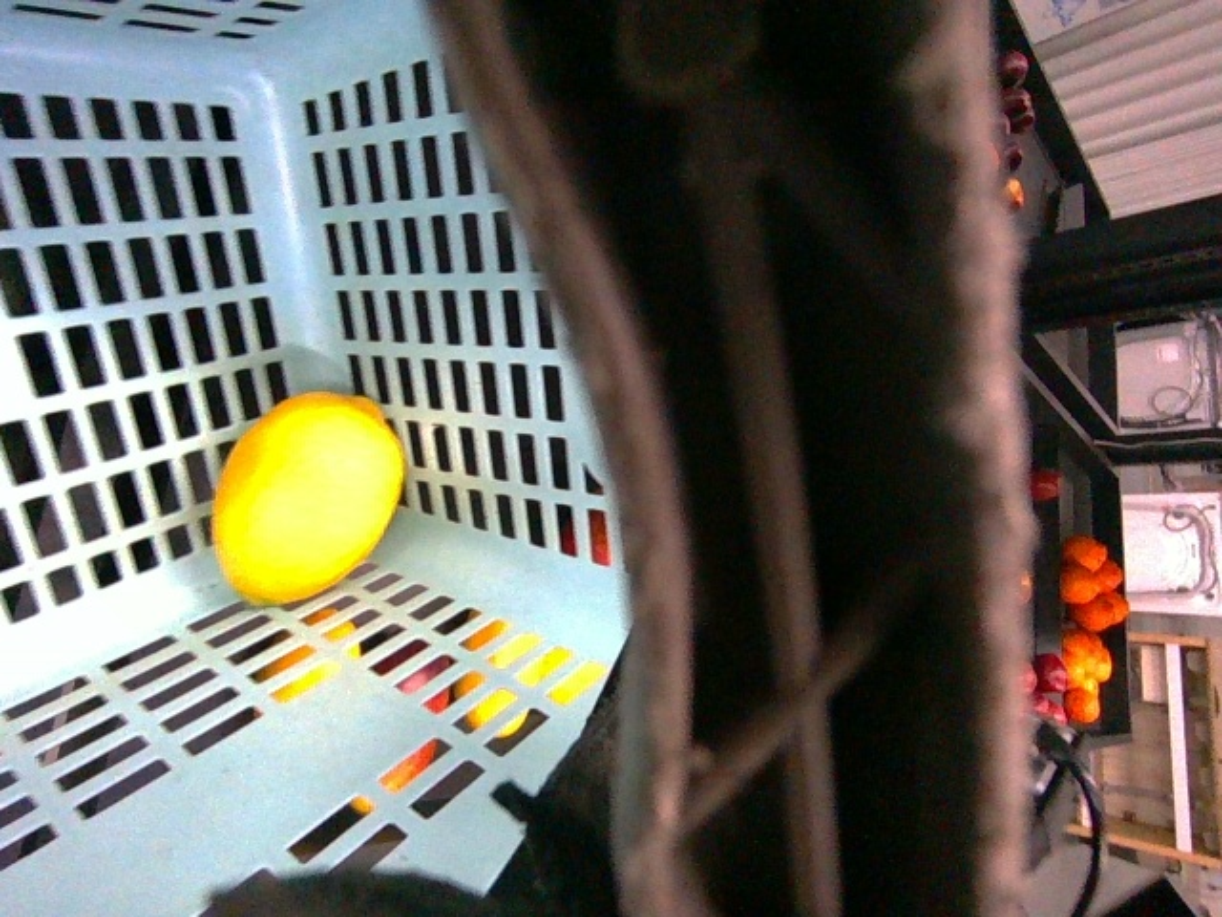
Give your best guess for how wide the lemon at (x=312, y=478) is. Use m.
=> Roughly 0.074 m.
